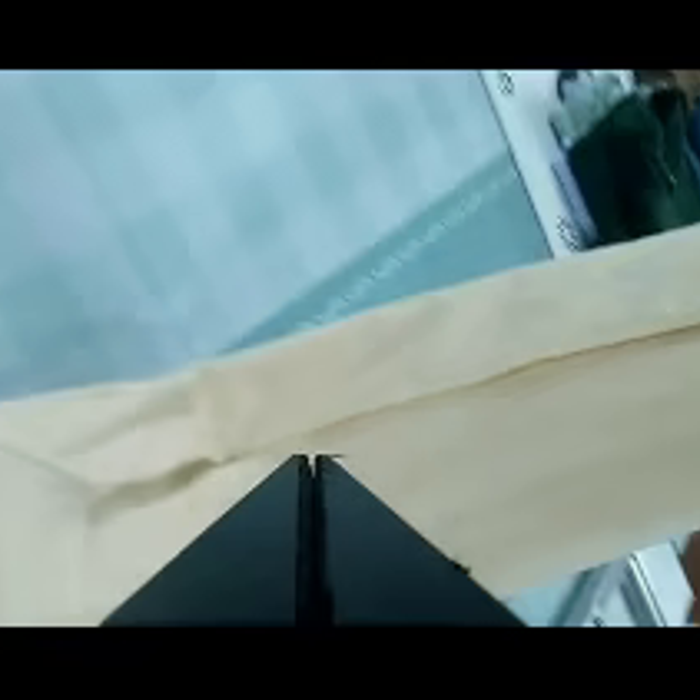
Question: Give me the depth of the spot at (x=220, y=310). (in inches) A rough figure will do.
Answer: 16 in

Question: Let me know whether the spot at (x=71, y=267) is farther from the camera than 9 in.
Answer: yes

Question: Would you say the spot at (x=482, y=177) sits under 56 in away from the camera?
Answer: yes

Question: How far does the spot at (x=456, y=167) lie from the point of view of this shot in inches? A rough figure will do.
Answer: 23 in

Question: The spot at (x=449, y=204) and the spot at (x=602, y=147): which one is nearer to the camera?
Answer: the spot at (x=449, y=204)

